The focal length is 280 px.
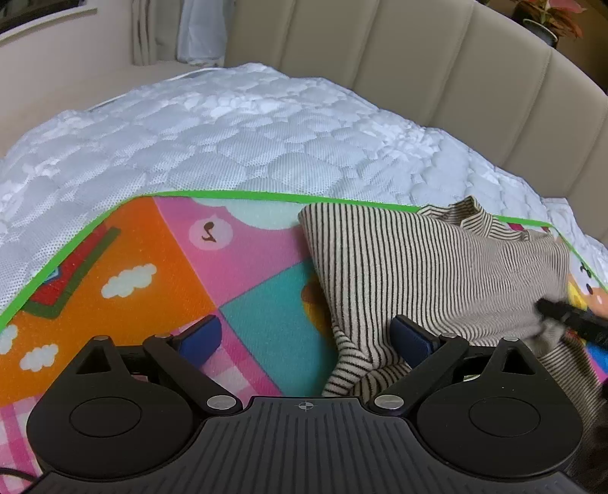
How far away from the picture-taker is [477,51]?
375 millimetres

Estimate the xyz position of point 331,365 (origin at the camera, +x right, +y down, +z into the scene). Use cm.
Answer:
(1.5, 6.4, 15.1)

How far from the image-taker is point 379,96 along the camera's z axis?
0.524 metres

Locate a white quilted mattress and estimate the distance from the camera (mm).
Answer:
(236, 137), 307 mm

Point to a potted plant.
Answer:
[547, 19]

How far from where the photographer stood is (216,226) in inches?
7.61

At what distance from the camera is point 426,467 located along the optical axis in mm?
38

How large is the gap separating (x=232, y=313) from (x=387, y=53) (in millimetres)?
574

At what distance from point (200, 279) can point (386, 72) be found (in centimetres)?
55.4

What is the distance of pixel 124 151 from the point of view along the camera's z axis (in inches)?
9.98

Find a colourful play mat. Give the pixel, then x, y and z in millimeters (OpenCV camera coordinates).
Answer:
(151, 266), at (-95, 9, 157)

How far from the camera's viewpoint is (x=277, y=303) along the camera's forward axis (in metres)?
0.168

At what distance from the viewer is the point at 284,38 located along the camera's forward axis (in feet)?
1.700

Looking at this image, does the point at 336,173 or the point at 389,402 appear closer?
the point at 389,402

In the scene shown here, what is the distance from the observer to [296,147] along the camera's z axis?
0.317 metres

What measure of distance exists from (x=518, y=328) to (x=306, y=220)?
0.174 metres

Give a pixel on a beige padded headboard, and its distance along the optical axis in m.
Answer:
(418, 57), 0.439 m

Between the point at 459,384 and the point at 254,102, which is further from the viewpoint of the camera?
the point at 254,102

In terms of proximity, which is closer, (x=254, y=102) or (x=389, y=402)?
(x=389, y=402)

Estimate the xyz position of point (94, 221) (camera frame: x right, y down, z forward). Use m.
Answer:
(-0.155, -0.022, 0.167)

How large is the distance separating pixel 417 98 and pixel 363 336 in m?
0.540
